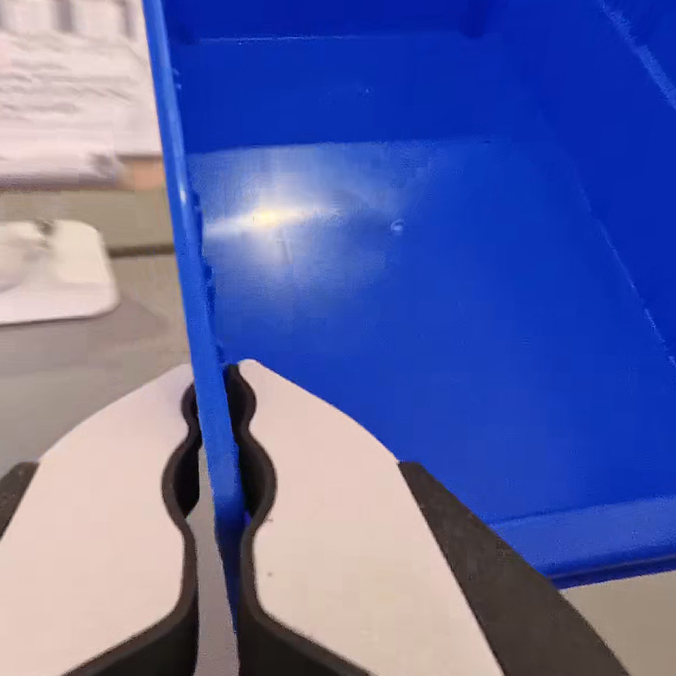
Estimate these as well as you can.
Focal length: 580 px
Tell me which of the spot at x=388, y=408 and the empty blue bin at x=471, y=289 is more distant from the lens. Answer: empty blue bin at x=471, y=289
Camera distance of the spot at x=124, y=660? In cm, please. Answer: 5.8
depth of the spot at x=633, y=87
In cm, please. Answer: 27.9
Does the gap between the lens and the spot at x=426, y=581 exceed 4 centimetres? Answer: Yes
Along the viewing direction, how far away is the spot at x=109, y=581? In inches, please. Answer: 2.6
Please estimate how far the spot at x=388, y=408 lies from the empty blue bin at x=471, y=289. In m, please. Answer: 0.068
